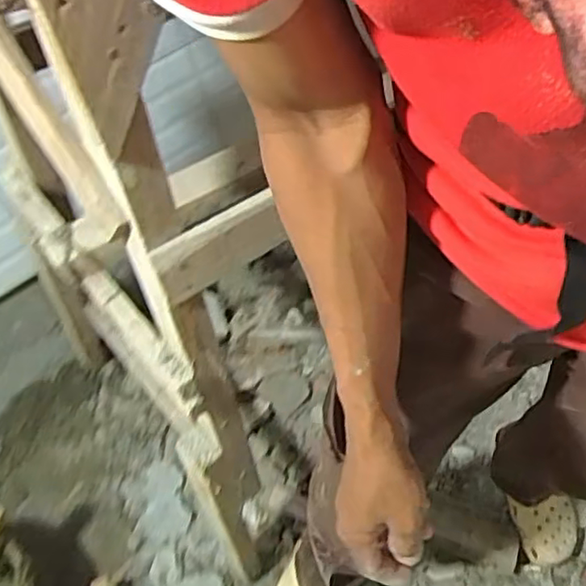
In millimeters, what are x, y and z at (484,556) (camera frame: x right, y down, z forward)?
(351, 478, 1082)

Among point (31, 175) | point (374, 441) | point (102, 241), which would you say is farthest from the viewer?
point (31, 175)

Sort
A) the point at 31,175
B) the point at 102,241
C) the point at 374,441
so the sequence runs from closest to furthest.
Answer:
1. the point at 374,441
2. the point at 102,241
3. the point at 31,175

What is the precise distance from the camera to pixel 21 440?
4.728ft

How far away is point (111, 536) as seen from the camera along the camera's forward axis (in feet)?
4.27

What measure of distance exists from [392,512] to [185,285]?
28.0cm

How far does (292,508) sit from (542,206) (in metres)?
1.08

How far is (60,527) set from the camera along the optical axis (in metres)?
1.30

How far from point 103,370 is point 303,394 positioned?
46.1 cm

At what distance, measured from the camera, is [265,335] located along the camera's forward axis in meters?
1.47

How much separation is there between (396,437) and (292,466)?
901 millimetres

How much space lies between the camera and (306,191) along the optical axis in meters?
0.41

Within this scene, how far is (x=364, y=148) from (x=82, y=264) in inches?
18.90

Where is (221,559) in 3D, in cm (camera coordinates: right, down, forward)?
(-13.0, 51.5, 120.8)

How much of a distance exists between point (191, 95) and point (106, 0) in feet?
2.82

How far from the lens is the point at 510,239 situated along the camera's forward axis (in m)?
0.40

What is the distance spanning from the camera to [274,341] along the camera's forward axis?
1457 millimetres

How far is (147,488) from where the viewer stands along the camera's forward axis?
4.374 feet

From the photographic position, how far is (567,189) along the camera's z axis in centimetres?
30.2

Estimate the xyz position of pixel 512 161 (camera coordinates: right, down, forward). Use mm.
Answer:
(115, -68, 314)

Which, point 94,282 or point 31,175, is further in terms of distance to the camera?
point 31,175
